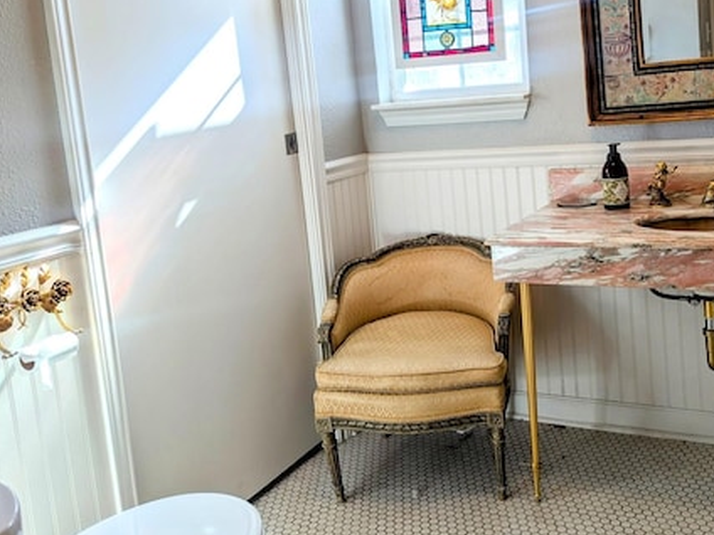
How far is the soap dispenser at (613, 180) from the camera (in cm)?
236.9
